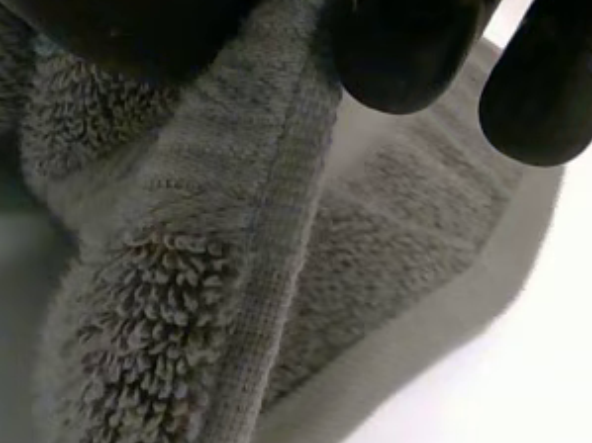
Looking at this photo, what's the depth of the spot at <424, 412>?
Around 214 millimetres.
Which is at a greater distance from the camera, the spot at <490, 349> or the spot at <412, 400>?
The spot at <490, 349>.
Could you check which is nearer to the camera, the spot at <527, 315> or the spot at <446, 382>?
The spot at <446, 382>.
